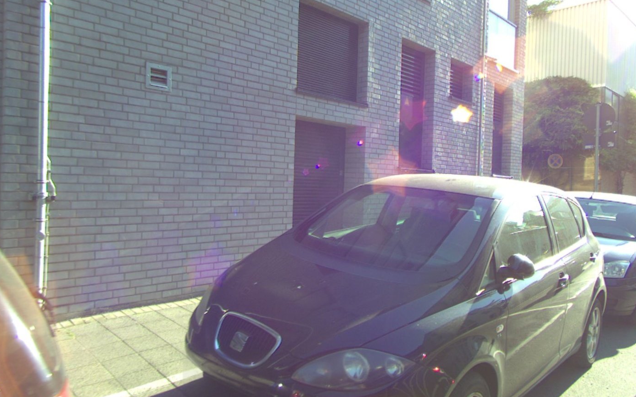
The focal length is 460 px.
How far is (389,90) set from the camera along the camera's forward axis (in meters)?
7.87

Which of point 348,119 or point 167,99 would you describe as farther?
point 348,119

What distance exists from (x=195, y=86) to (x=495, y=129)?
9227mm

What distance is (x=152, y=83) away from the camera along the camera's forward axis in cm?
468

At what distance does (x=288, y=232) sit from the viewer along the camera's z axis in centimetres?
343

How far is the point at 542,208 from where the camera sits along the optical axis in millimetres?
3644

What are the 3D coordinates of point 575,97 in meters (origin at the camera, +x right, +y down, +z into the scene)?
(10.55, -4.02, 20.01)

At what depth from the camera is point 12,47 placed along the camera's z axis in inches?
146

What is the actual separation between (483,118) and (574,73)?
42.3 ft

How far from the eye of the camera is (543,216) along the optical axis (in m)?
3.68

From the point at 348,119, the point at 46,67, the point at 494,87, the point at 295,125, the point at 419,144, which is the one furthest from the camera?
the point at 494,87

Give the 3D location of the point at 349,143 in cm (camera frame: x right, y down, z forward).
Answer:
(52, -88, 767)

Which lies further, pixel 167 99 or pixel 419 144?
pixel 419 144

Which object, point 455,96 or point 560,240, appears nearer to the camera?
point 560,240

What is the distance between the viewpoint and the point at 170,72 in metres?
4.82

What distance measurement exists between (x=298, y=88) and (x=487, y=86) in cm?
588

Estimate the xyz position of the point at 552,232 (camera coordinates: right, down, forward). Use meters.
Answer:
(1.70, 0.24, 3.56)

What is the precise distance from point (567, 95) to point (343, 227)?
20527mm

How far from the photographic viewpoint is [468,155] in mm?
10047

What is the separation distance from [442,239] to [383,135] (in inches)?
156

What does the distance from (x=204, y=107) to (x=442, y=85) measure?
5.52m

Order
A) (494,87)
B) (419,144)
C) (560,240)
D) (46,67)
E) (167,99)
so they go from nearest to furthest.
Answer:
(560,240) < (46,67) < (167,99) < (419,144) < (494,87)

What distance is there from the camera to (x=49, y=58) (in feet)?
12.7
